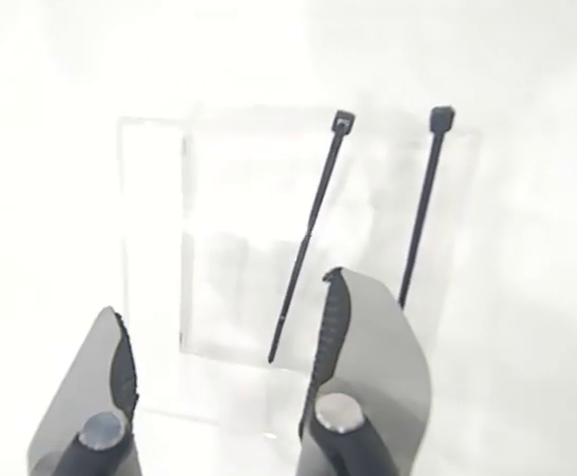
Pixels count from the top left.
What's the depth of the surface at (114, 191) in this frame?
18.1 cm
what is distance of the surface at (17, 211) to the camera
19.1 cm
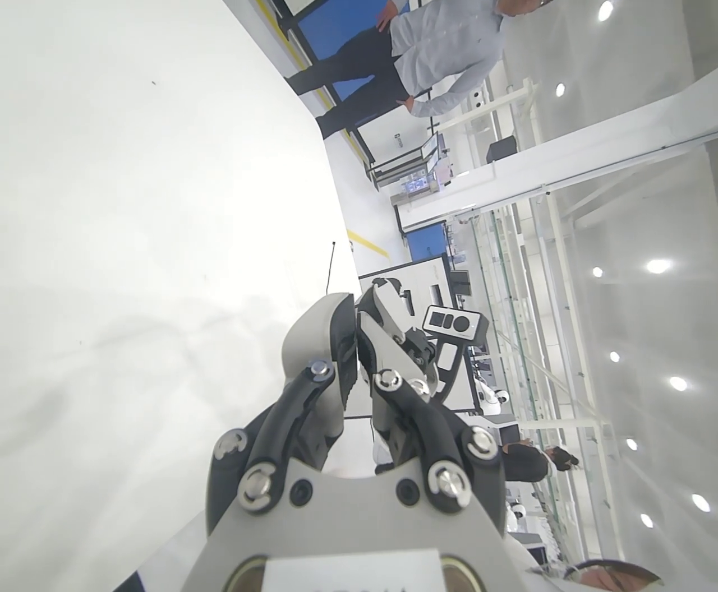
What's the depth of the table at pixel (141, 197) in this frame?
19.6 cm
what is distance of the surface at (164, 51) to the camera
24.0 cm
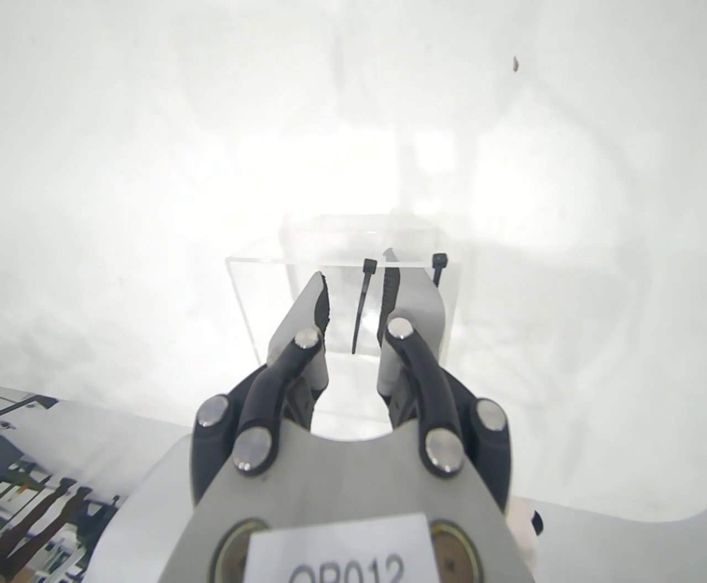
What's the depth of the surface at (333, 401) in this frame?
19.5 cm
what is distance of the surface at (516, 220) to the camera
11.0 cm
